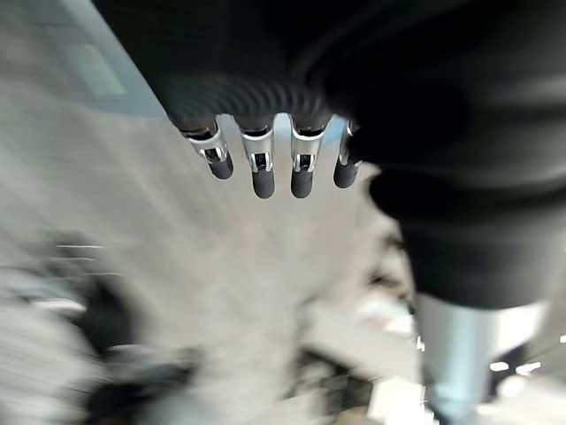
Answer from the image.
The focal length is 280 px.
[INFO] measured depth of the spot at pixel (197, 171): 83.2 cm
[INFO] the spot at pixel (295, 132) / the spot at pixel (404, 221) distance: 8.9 cm
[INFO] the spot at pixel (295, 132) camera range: 13.9 cm
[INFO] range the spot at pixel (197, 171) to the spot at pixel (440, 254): 84.4 cm
